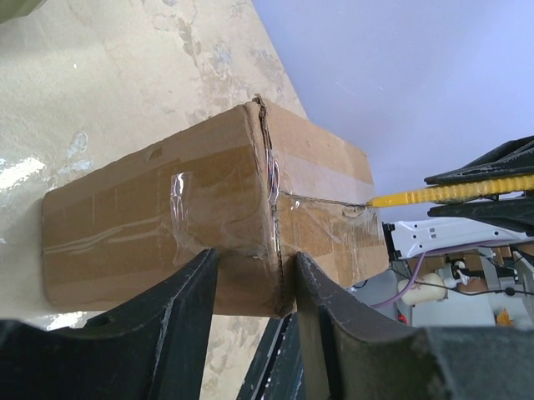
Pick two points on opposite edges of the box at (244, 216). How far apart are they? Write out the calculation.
Actual span: about 26.9 cm
Edge pixels: (51, 301), (367, 163)
Span in pixels = sqrt((367 - 51)^2 + (301 - 163)^2) = 345 px
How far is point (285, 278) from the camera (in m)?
0.14
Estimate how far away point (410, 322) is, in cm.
108.0
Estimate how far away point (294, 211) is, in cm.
15.6
